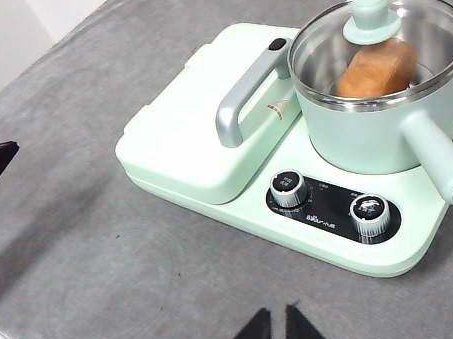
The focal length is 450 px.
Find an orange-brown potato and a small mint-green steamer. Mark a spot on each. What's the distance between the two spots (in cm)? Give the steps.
Orange-brown potato: pixel (382, 68), depth: about 39.2 cm
Small mint-green steamer: pixel (404, 130), depth: about 37.8 cm
Gap in the image plane: about 5.8 cm
Depth gap = 39.2 - 37.8 = 1.4 cm
Straight-line distance = sqrt(gap in the image plane^2 + depth gap^2) = sqrt(5.8^2 + 1.4^2) = 6.0 cm
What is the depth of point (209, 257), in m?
0.487
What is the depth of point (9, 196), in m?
0.639
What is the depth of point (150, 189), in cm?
51.0
